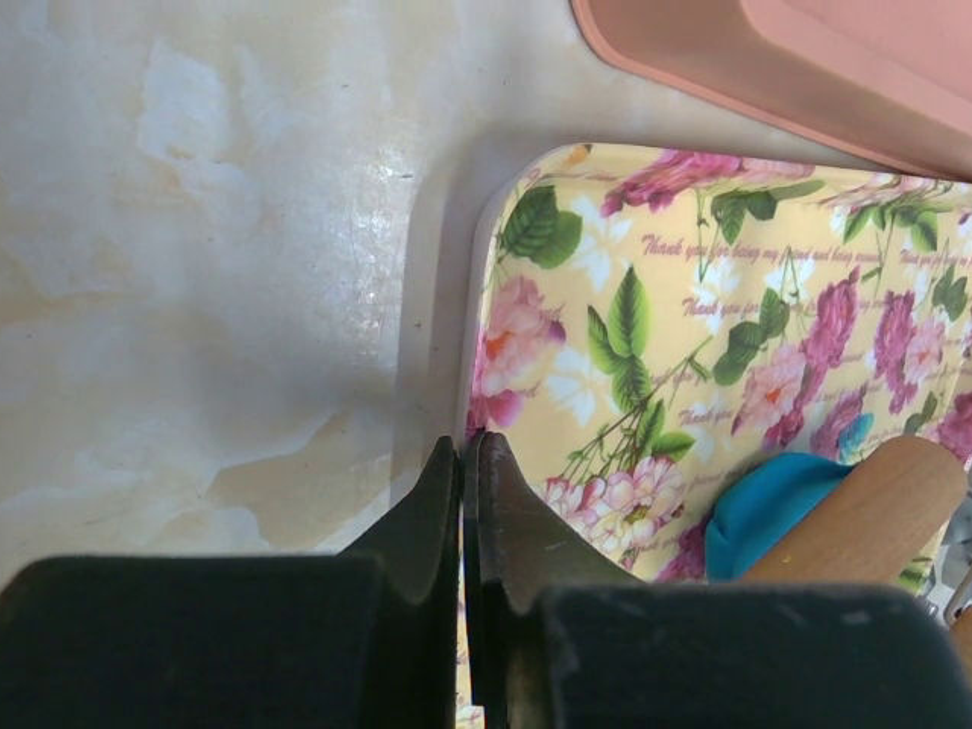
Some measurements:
* **Euclidean distance to the wooden rolling pin at (x=877, y=520) from fingertips:** 131 millimetres
* **left or right from the gripper to the floral tray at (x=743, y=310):** right
* **jaw tips to the floral tray forward along the gripper's axis:** 61 millimetres
